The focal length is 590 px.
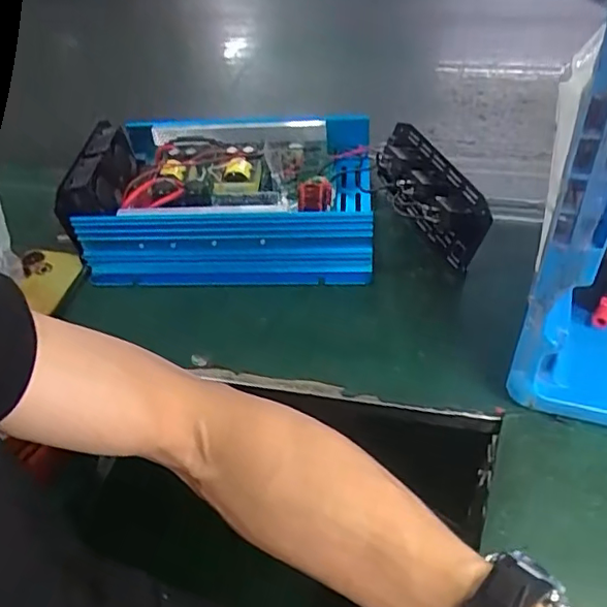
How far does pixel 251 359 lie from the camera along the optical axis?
0.561m

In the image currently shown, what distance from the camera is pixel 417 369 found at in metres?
0.495

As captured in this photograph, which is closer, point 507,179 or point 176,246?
point 176,246

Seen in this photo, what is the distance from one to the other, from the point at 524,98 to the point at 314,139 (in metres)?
0.350

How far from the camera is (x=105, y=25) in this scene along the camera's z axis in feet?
5.724

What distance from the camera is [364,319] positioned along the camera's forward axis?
1.849 ft

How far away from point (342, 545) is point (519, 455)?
0.169 meters

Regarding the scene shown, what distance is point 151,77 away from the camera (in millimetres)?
1751

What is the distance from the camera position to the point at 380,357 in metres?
0.508

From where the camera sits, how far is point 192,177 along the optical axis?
647 millimetres

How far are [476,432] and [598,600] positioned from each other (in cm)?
14.0

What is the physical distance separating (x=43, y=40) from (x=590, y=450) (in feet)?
6.414

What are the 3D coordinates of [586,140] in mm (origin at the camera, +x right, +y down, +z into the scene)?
(157, -90, 329)

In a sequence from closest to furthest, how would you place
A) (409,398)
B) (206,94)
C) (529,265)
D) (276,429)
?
(276,429) → (409,398) → (529,265) → (206,94)

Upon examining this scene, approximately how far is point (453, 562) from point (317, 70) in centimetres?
119.6

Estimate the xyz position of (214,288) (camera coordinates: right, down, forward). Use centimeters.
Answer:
(-9.0, -1.5, 59.5)

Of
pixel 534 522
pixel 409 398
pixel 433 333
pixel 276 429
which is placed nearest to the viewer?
pixel 276 429

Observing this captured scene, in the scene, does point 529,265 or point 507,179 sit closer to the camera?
point 529,265

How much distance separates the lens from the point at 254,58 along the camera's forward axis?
1.440 m

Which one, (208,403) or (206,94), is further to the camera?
(206,94)

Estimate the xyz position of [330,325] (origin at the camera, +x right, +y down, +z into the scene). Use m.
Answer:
(0.026, 0.021, 0.561)

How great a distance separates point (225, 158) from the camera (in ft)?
2.205

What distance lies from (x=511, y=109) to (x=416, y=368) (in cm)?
52.1
